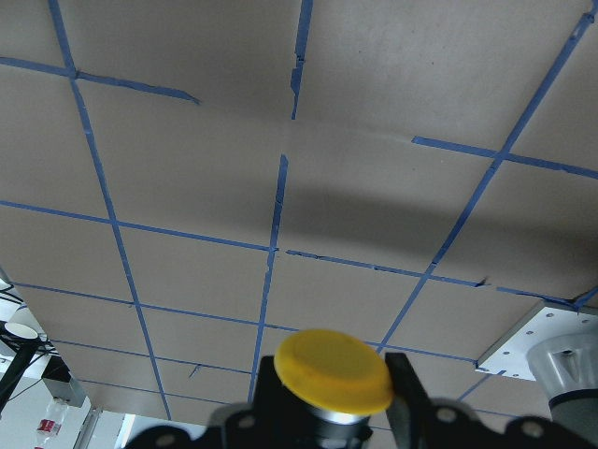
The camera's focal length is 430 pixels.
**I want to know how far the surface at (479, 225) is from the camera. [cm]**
About 57.4 centimetres

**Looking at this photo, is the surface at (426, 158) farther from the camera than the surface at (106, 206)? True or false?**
False

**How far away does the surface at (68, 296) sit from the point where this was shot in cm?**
About 84.3 centimetres

